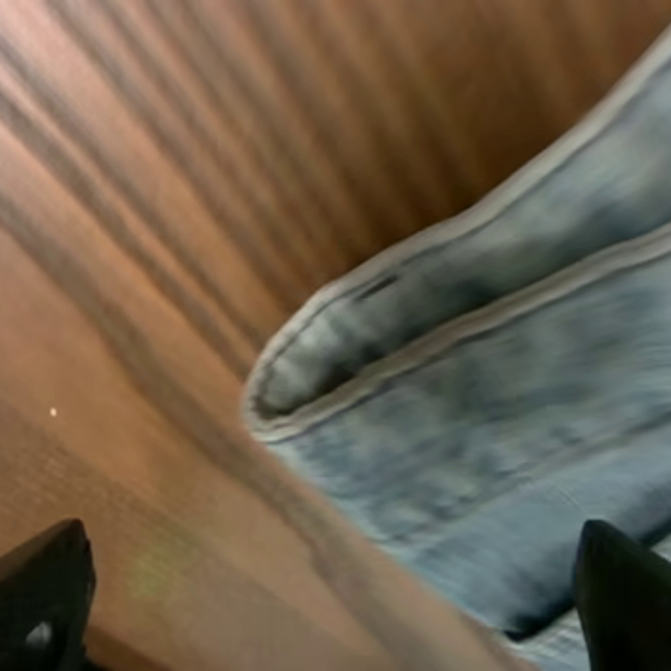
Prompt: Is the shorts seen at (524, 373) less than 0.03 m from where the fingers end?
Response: no

